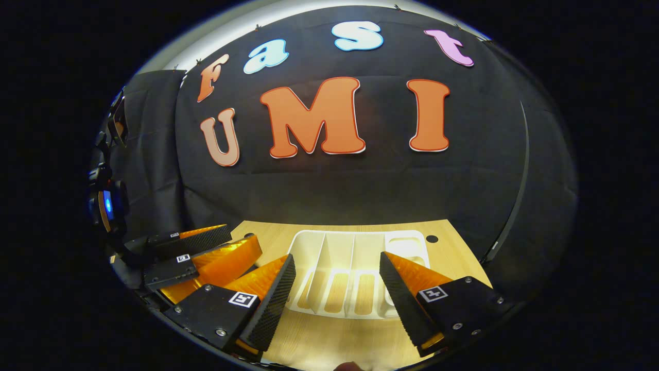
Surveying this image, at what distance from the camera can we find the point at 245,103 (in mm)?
510

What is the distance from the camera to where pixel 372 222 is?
0.725 metres

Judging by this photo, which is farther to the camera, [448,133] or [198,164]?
[198,164]

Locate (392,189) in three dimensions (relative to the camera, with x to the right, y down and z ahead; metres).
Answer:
(0.237, -0.004, 0.608)

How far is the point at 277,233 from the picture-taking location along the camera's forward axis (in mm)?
749

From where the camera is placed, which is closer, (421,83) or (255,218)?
(421,83)

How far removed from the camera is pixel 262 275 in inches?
3.90

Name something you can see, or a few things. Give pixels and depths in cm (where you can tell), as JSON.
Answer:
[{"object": "tabletop", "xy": [432, 238], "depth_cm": 56.0}, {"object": "similar mount", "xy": [105, 203]}]

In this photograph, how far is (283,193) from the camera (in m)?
0.706

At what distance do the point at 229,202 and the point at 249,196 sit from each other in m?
0.180

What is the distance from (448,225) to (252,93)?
3.448ft

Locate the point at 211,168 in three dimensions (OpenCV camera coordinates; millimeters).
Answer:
(-635, -136, 713)

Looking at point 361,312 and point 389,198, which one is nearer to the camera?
point 361,312

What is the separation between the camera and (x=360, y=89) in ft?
1.394

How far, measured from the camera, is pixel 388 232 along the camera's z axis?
1.313 ft

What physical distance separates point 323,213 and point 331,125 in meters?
0.425

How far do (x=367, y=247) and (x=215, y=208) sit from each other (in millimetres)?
943

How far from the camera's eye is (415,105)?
16.52 inches
